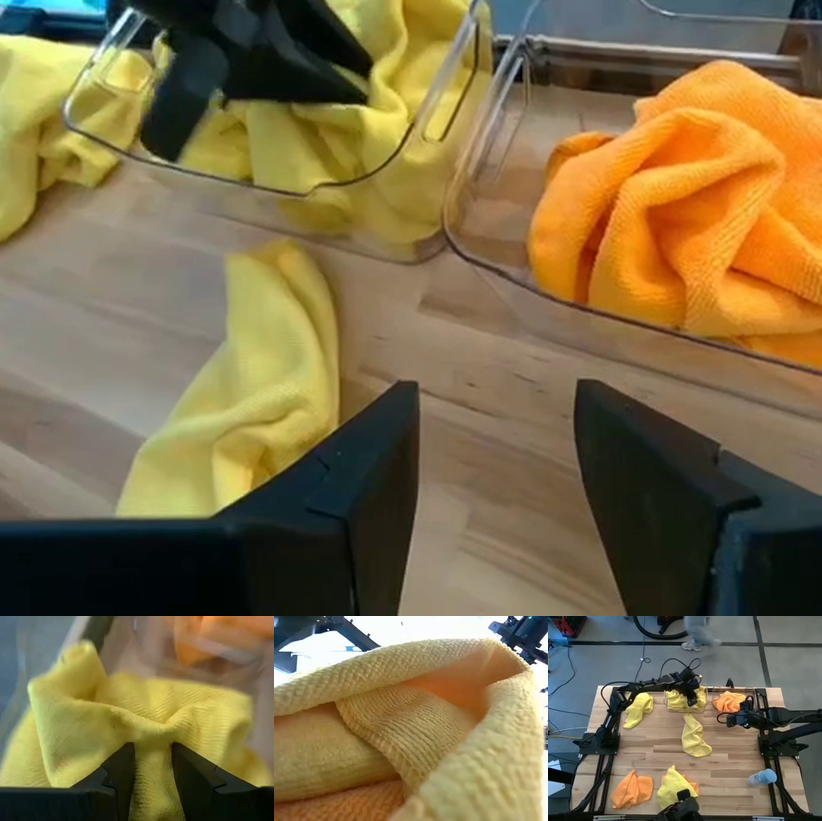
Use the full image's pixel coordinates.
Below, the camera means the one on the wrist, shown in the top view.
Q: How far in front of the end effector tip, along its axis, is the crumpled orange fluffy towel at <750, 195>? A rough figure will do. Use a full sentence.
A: The approach-axis offset between the TCP and the crumpled orange fluffy towel at <750, 195> is 5 inches.
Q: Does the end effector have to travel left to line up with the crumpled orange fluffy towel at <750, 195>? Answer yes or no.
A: No
